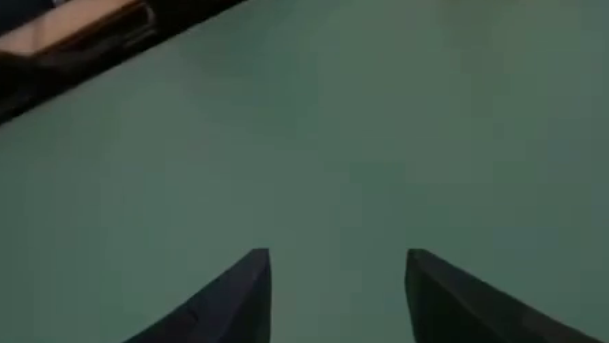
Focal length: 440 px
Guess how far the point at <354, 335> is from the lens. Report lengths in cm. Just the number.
23.4
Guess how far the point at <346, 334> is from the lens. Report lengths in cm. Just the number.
23.6
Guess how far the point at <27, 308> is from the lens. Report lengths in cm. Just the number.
30.4
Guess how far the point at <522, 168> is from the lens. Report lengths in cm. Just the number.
26.1
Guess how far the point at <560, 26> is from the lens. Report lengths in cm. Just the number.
31.0
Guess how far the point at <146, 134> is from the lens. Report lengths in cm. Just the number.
36.5
